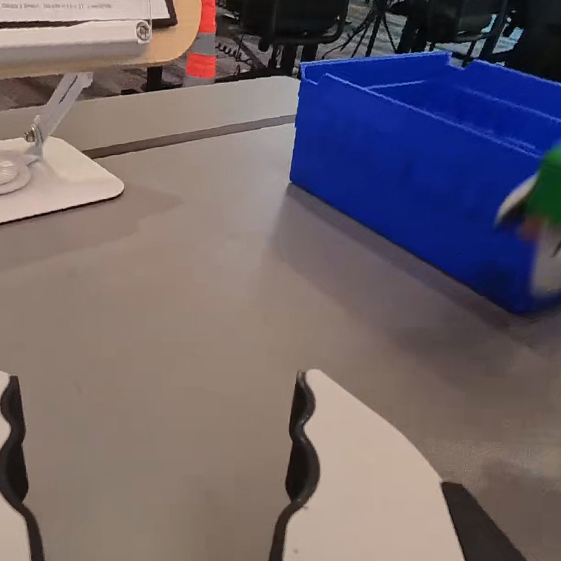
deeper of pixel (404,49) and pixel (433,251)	Pixel (404,49).
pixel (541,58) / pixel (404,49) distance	2319 mm.
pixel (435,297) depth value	439 mm.
